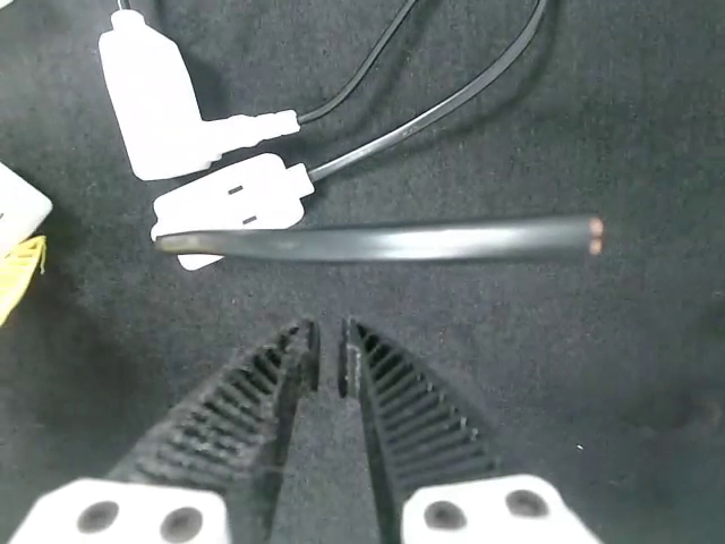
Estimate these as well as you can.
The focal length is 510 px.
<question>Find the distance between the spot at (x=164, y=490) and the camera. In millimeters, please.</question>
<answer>The camera is 78 millimeters from the spot at (x=164, y=490).</answer>
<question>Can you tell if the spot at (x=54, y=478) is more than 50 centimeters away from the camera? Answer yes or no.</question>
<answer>no</answer>
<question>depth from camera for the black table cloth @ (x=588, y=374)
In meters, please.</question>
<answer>Roughly 0.216 meters.</answer>
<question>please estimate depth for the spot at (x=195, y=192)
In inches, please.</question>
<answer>Estimated at 7.5 inches.</answer>
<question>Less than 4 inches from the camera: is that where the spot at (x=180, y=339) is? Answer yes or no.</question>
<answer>no</answer>
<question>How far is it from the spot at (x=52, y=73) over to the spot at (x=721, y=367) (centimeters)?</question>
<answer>Roughly 29.3 centimeters in a straight line.</answer>
